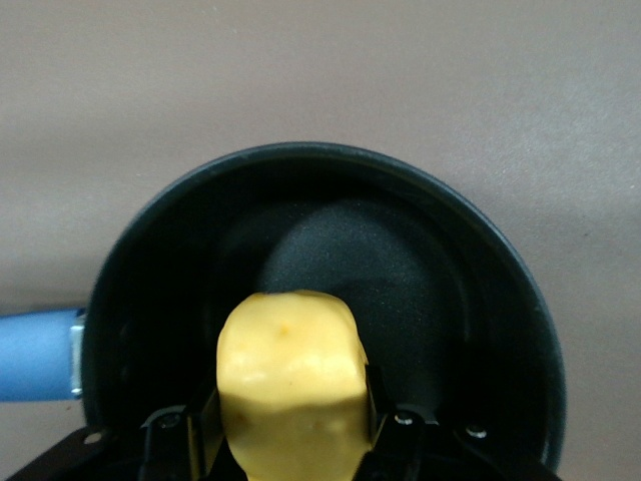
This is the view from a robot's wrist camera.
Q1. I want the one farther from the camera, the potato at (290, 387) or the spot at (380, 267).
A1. spot at (380, 267)

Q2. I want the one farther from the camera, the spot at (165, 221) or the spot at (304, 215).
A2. spot at (304, 215)

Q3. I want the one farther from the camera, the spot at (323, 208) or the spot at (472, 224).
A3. spot at (323, 208)

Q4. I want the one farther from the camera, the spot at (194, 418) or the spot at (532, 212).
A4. spot at (532, 212)

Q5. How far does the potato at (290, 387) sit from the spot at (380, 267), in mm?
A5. 91

